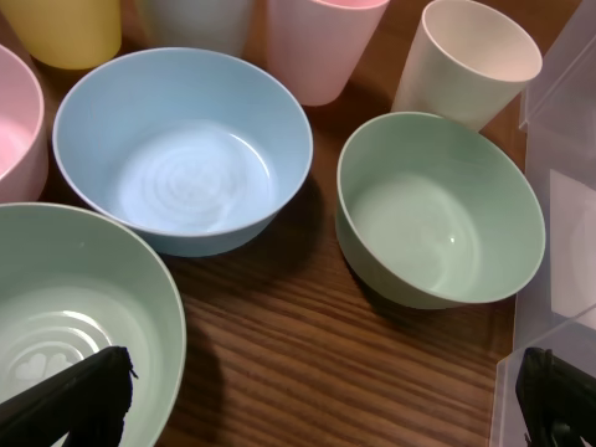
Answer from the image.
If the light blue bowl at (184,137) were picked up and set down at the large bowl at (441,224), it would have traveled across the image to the right.
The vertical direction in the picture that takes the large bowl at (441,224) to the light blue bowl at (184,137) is up.
